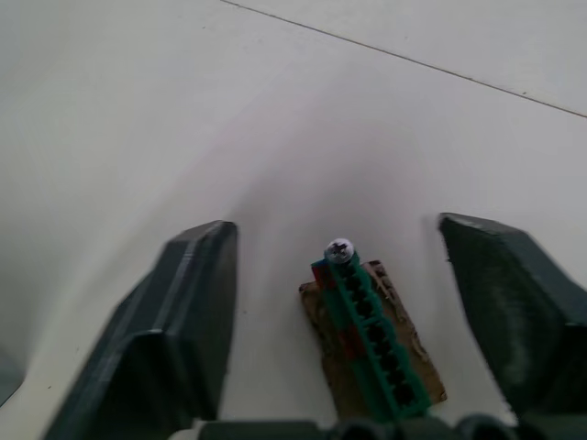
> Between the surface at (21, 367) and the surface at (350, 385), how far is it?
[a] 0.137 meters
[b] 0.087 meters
b
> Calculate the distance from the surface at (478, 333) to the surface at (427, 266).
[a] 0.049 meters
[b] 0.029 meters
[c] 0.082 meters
b
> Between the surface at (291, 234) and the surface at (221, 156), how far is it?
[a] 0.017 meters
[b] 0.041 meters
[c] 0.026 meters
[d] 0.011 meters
b
